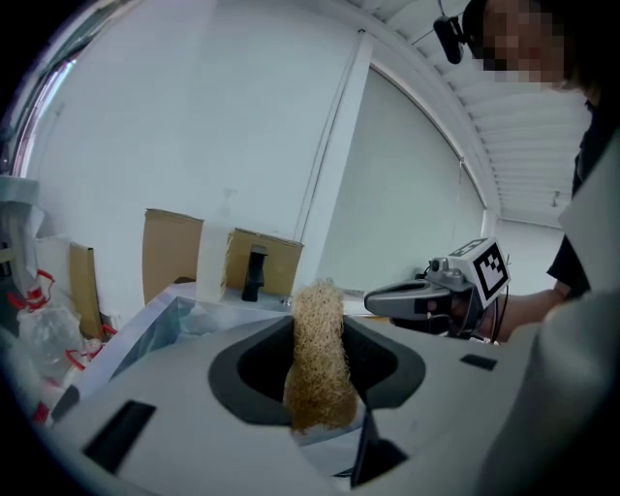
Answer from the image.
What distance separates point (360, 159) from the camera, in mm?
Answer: Somewhere near 804 mm.
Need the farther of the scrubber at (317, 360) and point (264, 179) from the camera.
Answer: Point (264, 179) is further.
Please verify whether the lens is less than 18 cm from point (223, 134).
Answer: no
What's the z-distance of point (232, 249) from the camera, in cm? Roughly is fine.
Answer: 47 cm, roughly.
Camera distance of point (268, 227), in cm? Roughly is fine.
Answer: Depth: 53 cm.
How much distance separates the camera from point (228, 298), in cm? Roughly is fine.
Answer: 39 cm, roughly.
